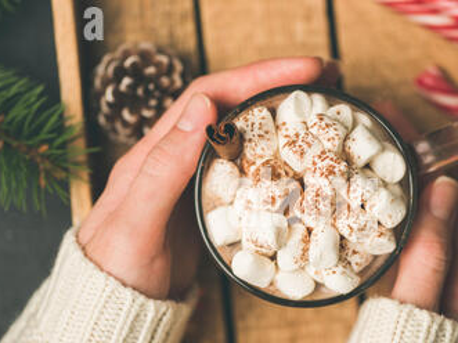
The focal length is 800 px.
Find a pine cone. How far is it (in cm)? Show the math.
Location: (136, 89)
Edges: (107, 133), (159, 50)
Apparent size = sqrt((159 - 107)^2 + (133 - 50)^2) = 98 px
Physical size ≈ 4.8 cm
Distance from the camera = focal length * physical size / apparent size = 800 * 4.8 / 98 = 39.2 cm
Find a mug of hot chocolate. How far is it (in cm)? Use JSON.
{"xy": [314, 192], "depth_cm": 31.4}
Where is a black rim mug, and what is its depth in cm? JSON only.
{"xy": [417, 168], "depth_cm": 34.9}
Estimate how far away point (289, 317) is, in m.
0.41
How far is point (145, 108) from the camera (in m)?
0.39
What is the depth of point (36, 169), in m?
0.38
